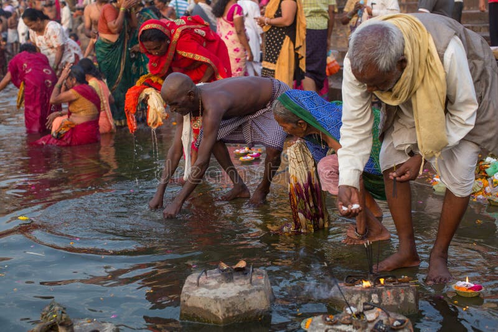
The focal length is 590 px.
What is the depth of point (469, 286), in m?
3.227
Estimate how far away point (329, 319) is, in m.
2.650
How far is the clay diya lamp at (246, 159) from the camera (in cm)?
688.7
